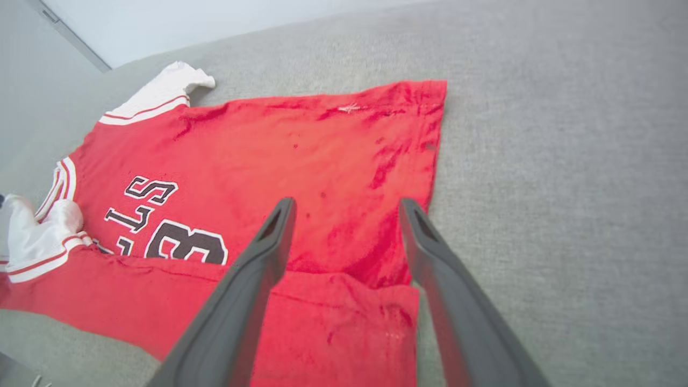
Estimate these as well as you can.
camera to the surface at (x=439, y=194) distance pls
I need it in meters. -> 0.17 meters
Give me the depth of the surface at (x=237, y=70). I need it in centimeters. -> 34 centimeters
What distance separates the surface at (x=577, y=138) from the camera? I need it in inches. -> 7 inches
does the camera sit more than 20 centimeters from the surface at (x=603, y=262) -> Nope
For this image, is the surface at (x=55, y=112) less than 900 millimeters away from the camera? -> Yep
